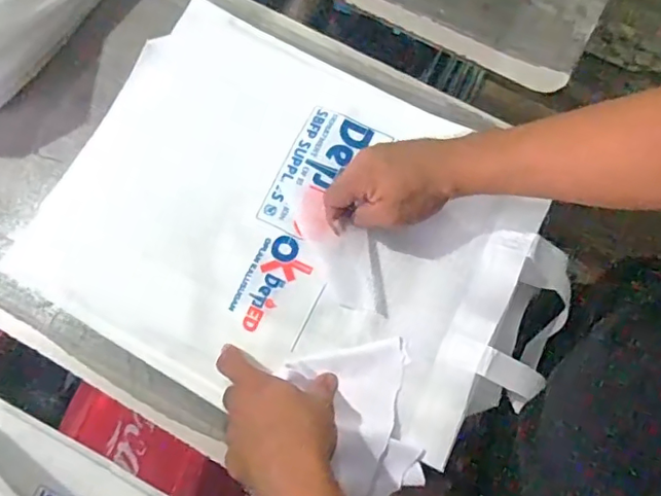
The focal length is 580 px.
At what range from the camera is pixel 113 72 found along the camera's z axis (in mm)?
585

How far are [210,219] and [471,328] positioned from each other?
25.7 centimetres

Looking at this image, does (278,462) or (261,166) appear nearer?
(278,462)

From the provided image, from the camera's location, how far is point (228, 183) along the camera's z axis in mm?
552

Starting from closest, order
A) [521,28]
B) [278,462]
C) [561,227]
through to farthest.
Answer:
[278,462]
[561,227]
[521,28]

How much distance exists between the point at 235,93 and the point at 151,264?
185 mm

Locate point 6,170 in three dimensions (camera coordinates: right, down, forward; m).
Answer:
(-0.317, -0.076, 0.567)

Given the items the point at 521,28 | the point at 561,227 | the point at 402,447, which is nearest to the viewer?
the point at 402,447

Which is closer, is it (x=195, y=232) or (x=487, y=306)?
(x=487, y=306)

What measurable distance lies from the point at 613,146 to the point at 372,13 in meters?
0.322

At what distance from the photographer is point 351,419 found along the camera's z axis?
48.5 centimetres

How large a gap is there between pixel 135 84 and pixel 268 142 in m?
0.148

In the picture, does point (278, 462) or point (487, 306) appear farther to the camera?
point (487, 306)

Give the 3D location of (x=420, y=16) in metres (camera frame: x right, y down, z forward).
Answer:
(0.095, -0.243, 0.613)

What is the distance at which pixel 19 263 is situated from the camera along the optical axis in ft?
1.758

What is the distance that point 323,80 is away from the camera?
58.5 centimetres

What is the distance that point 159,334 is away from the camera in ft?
1.718

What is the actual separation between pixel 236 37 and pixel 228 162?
13.3cm

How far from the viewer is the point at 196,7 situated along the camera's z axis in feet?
1.941

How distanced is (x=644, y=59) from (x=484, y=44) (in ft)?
3.921

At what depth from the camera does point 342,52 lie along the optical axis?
1.962 feet

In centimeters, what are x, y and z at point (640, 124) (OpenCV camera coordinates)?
(19.7, -7.9, 37.1)

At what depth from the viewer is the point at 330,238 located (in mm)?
527
